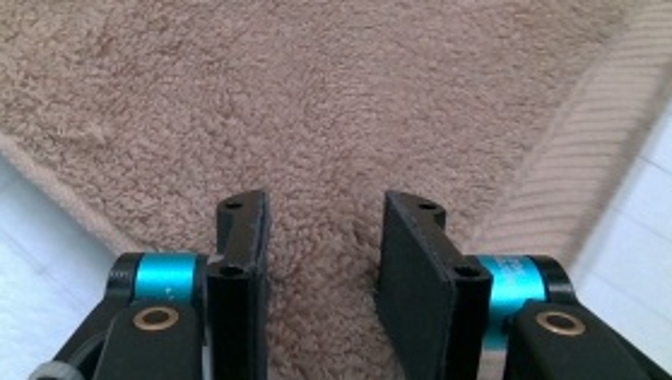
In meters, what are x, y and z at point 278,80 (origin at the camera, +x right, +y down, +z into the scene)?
(-0.015, -0.027, 0.129)

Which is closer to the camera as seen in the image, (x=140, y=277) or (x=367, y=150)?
(x=140, y=277)

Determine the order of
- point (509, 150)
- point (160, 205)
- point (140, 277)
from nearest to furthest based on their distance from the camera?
point (140, 277) < point (160, 205) < point (509, 150)

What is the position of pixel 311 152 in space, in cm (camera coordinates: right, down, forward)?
(-0.6, -0.8, 11.5)

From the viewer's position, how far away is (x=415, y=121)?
127mm

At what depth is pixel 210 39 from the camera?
0.134m

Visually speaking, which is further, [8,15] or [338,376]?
[8,15]

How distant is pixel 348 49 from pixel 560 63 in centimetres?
5.9

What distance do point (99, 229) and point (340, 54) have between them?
3.01 inches

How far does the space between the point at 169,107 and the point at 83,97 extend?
20 millimetres

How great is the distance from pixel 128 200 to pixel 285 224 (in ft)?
0.103

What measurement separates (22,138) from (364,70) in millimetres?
83

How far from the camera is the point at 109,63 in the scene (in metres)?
0.122

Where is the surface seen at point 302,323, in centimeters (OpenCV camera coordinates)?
(-0.6, 2.4, 9.3)

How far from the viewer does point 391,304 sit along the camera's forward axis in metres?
0.091

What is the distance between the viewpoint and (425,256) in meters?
0.078

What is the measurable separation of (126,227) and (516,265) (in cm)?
6.9

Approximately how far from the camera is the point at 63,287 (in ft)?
0.340

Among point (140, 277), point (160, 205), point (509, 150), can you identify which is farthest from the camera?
point (509, 150)

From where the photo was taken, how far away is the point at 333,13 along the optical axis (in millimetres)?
149

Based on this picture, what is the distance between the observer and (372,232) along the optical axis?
0.104 metres

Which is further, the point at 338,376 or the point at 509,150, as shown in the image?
the point at 509,150

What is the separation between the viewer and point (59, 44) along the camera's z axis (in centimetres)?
12.4
